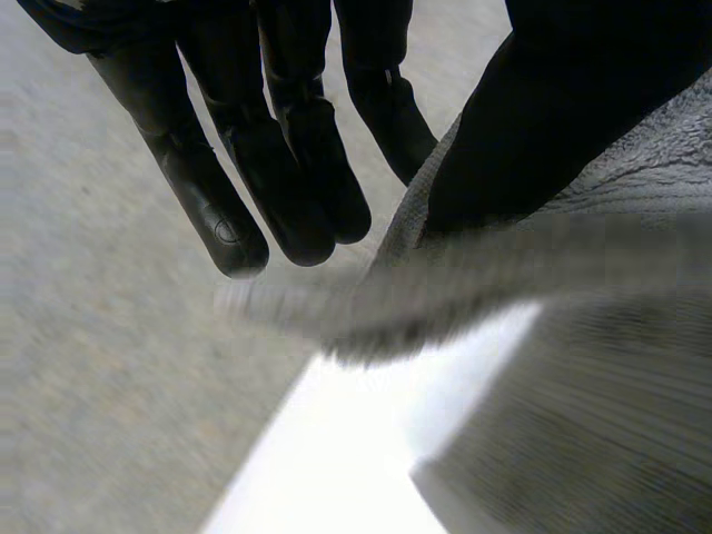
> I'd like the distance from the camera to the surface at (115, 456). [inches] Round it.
around 19 inches
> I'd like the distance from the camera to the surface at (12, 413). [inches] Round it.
around 17 inches
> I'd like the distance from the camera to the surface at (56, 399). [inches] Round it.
around 18 inches
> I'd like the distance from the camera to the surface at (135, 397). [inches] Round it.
around 19 inches
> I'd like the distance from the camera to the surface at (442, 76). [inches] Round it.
around 25 inches
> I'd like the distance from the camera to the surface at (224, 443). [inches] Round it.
around 20 inches
